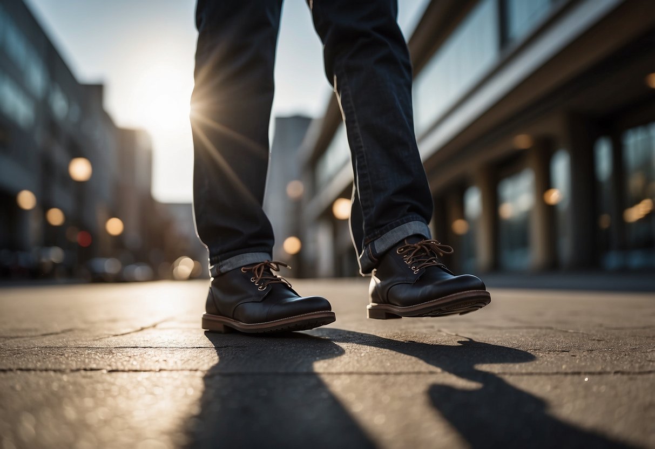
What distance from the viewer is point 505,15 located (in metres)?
11.6

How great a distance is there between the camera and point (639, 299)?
377 centimetres

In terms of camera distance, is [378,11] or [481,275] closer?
[378,11]

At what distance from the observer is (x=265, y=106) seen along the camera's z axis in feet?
5.06

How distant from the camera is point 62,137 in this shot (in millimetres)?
29328

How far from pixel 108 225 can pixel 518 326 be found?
102ft

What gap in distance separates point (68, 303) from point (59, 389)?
3188mm

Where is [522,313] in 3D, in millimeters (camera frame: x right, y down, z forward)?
(834, 381, 2363)

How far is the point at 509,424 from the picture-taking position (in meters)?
0.56

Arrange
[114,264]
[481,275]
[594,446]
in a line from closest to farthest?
[594,446], [481,275], [114,264]

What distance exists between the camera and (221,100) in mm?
1519

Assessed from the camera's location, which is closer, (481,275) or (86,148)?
(481,275)

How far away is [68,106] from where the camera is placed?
30.5 metres

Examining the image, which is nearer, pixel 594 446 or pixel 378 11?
pixel 594 446

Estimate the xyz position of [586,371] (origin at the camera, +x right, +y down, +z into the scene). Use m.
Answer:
(0.39, 0.22, 0.83)

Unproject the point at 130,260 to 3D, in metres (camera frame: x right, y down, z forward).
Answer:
(-18.21, 3.32, 51.19)

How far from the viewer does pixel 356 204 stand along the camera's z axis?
5.20 ft

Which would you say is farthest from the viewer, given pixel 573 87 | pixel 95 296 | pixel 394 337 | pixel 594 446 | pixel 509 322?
pixel 573 87

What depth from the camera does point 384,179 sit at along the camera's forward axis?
4.66 ft

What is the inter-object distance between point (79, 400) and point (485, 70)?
1258 centimetres

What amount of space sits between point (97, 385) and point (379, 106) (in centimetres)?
99

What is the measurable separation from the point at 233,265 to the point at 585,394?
95 centimetres

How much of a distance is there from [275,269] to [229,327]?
195 millimetres
